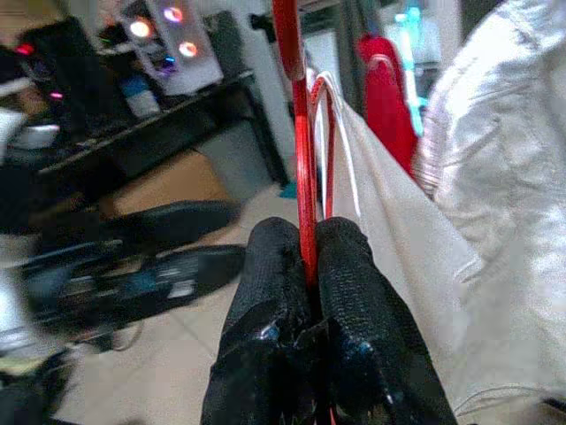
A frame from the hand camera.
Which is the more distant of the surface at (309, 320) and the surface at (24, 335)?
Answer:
the surface at (24, 335)
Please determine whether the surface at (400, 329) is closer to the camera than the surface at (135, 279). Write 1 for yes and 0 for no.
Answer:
1
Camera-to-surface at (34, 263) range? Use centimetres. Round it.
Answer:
17 cm
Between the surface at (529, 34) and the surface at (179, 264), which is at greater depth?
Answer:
the surface at (529, 34)
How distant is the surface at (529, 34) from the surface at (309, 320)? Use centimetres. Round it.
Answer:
37 cm
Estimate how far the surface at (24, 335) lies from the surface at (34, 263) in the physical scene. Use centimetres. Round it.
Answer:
3 cm
